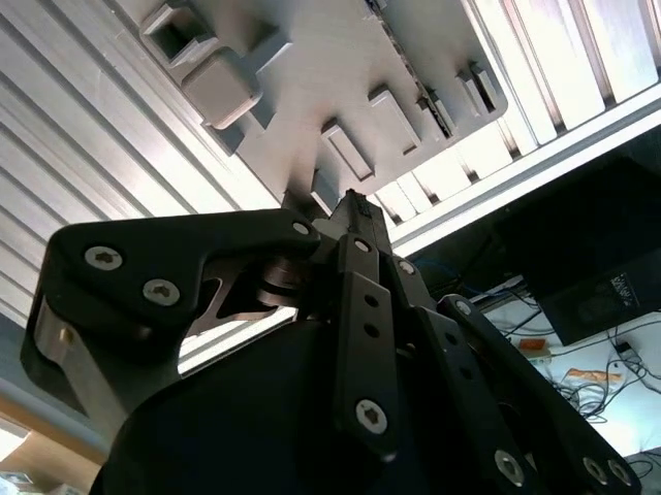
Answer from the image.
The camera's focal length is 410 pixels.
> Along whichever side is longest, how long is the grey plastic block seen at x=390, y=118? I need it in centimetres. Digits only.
5.7
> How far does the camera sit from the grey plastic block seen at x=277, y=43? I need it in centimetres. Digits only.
30.2
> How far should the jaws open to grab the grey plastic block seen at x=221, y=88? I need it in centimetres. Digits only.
3.1
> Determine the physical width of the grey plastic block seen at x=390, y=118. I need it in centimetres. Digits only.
2.2
